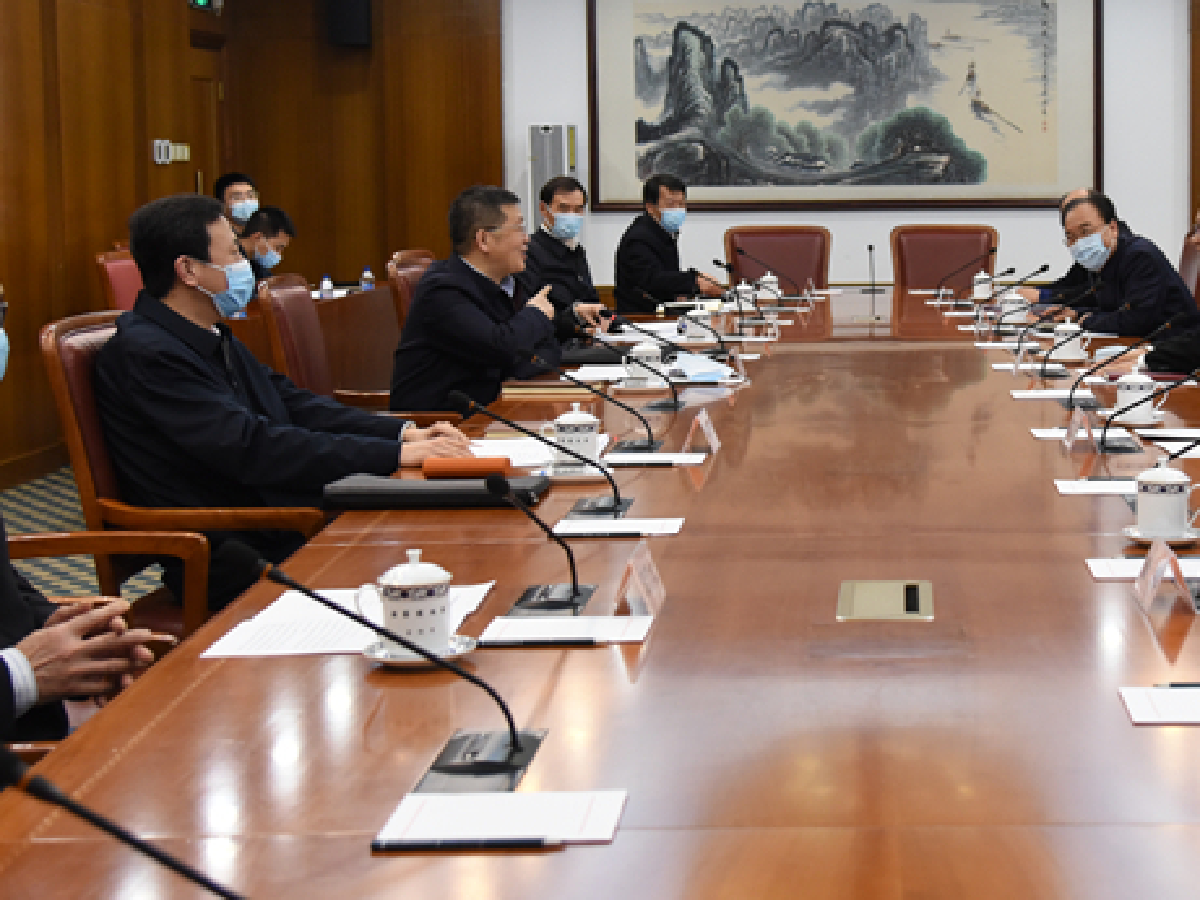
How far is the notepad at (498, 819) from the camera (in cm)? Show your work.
Edge pixels: (386, 823), (619, 818)
Real span across the line of sight ≈ 21.8 cm
Apparent span = √((619 − 386)² + (823 − 818)²) = 233 px
Focal length ≈ 2080 px
Distance = focal length × real span / apparent span = 2080 × 21.8 / 233 = 194.6 cm
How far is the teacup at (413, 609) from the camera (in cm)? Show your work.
Edge pixels: (415, 548), (415, 649)
Real span across the line of sight ≈ 12.3 cm
Apparent span = 649 − 548 = 101 px
Distance = focal length × real span / apparent span = 2080 × 12.3 / 101 = 253.3 cm
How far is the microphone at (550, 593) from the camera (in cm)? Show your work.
Edge pixels: (504, 476), (534, 613)
Real span across the line of sight ≈ 19.2 cm
Apparent span = √((534 − 504)² + (613 − 476)²) = 140 px
Distance = focal length × real span / apparent span = 2080 × 19.2 / 140 = 285.3 cm
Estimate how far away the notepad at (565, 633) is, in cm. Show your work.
Edge pixels: (483, 631), (650, 630)
Real span across the line of sight ≈ 21.7 cm
Apparent span = √((650 − 483)² + (631 − 630)²) = 167 px
Distance = focal length × real span / apparent span = 2080 × 21.7 / 167 = 270.3 cm
